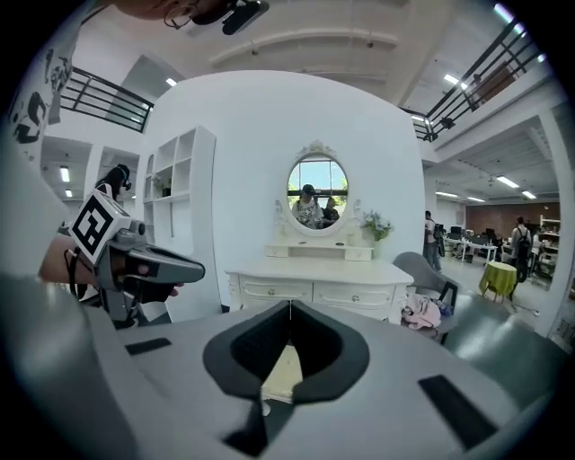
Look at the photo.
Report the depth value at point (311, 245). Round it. ~37 in
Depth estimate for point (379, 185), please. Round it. ~34 in
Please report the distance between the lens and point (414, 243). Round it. ~33 in
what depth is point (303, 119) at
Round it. ~37 in
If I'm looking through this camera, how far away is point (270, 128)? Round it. ~40 in
